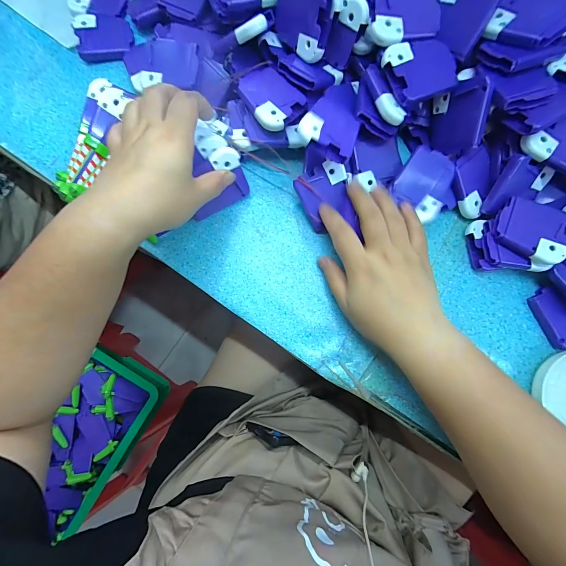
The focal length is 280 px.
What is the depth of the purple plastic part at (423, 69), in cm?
25.3
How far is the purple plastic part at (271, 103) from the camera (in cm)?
27.2
